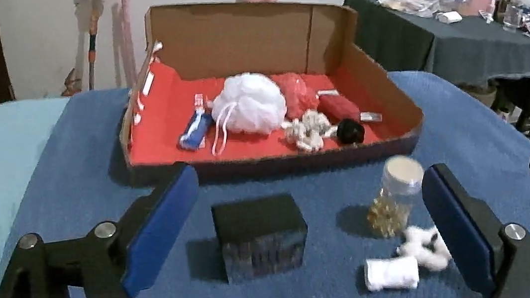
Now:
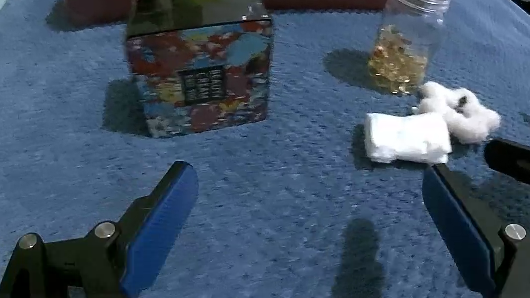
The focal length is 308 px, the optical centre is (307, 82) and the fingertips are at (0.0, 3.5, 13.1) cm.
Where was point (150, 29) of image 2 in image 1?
[235, 238]
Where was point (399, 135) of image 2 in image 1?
[385, 274]
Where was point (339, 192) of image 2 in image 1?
out of view
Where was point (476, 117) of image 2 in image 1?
[440, 251]
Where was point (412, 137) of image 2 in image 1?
[393, 274]
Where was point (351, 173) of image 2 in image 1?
[356, 297]
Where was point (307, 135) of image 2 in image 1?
[327, 275]
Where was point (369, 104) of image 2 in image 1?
[367, 249]
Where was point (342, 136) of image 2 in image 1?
[349, 273]
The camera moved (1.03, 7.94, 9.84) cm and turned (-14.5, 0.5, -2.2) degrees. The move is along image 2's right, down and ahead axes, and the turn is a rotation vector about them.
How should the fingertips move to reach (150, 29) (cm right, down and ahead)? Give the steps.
In image 1: (235, 238)
Lens distortion: too large to triangulate
Depth by eye: about 11.7 cm
Right of the camera: about -6.7 cm
Down from the camera: about -2.2 cm
From the fingertips = (right, down, depth) - fingertips = (-6.7, -2.2, 11.7) - (0.0, 3.5, 13.1) = (-6.7, -5.7, -1.4) cm
Between the fingers? no
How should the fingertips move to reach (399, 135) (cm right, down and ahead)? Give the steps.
In image 1: (385, 274)
Lens distortion: too large to triangulate
Depth by eye: about 15.9 cm
Right of the camera: about 4.9 cm
Down from the camera: about 2.9 cm
From the fingertips = (right, down, depth) - fingertips = (4.9, 2.9, 15.9) - (0.0, 3.5, 13.1) = (4.9, -0.6, 2.8) cm
Between the fingers? no
